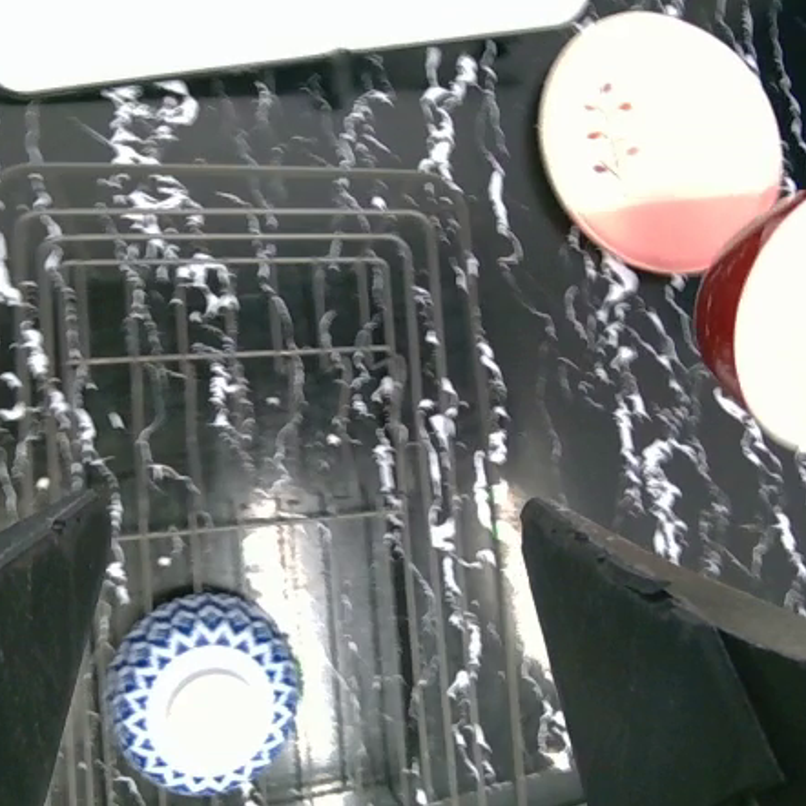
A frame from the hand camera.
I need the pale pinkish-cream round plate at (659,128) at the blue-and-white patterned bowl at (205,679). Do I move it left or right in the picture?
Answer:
left
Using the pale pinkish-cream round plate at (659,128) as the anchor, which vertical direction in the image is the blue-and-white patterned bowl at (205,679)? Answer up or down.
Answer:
down
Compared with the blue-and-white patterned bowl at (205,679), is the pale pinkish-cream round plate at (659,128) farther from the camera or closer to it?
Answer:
farther
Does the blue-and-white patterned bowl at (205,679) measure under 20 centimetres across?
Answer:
yes
